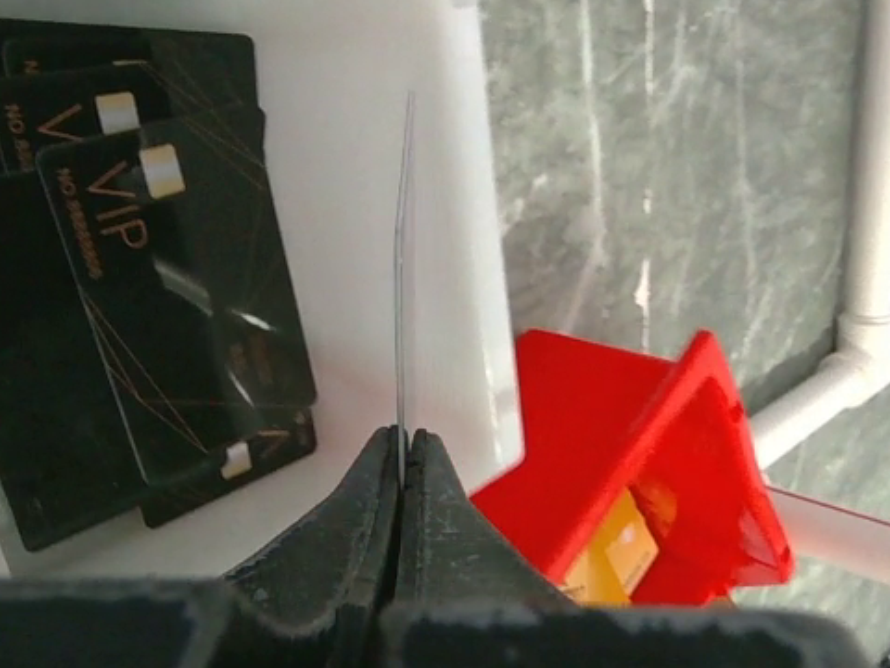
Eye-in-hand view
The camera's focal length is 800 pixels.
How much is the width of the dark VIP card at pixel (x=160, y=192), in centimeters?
roughly 5 cm
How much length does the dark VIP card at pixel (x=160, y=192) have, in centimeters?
roughly 8 cm
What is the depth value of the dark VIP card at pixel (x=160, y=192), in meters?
roughly 0.19 m
